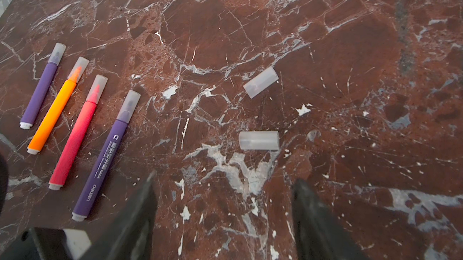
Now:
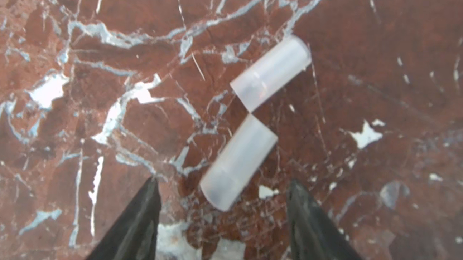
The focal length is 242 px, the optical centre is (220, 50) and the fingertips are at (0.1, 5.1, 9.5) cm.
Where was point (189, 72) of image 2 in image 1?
[228, 83]
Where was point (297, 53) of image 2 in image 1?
[271, 73]
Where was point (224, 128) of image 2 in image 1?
[240, 107]
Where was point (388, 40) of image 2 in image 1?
[317, 69]
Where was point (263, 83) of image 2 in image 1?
[255, 85]
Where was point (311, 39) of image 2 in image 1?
[282, 69]
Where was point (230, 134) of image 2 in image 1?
[242, 109]
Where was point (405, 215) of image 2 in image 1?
[318, 144]
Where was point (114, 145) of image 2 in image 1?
[194, 113]
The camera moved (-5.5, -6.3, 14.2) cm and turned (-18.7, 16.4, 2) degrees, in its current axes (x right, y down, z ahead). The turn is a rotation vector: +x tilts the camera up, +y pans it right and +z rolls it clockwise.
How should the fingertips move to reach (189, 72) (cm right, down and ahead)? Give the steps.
Same point in image 1: (228, 83)
Lens distortion: small
With the camera's turn undone = (228, 83) rotated by (18.7, -16.4, -2) degrees = (156, 3)
Shift in y = 3 - 72 = -69 px
Pixels from centre = 3 - 50 = -47 px
Depth = (focal length × move down - pixels from centre × move ahead) / shift = (242 × (-6.3) - (-47) × 14.2) / (-69) = (-1524.6 - (-667.4)) / (-69) = -857.2 / (-69) = 12.4 cm
Right of the camera = (x - centre x) × depth / focal length = (189 - 220) × 12.4 / 242 = -1.6 cm
Down from the camera = (y - centre y) × depth / focal length = (72 - 50) × 12.4 / 242 = 1.1 cm
Offset = (right, down, depth) - fingertips = (-1.6, 1.1, 12.4) - (0.1, 5.1, 9.5) = (-1.7, -4.0, 2.9) cm
Would the fingertips close on that exact spot? no
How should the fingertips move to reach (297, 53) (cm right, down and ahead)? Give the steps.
Same point in image 1: (271, 73)
Lens distortion: small
With the camera's turn undone = (271, 73) rotated by (18.7, -16.4, -2) degrees = (200, -8)
Shift in x = 200 - 297 = -97 px
Pixels from centre = 200 - 220 = -20 px
Depth = (focal length × move right - pixels from centre × move ahead) / shift = (242 × (-5.5) - (-20) × 14.2) / (-97) = (-1331 - (-284)) / (-97) = -1047 / (-97) = 10.8 cm
Right of the camera = (x - centre x) × depth / focal length = (297 - 220) × 10.8 / 242 = 3.4 cm
Down from the camera = (y - centre y) × depth / focal length = (53 - 50) × 10.8 / 242 = 0.1 cm
Offset = (right, down, depth) - fingertips = (3.4, 0.1, 10.8) - (0.1, 5.1, 9.5) = (3.3, -5.0, 1.3) cm
Would the fingertips close on that exact spot? no
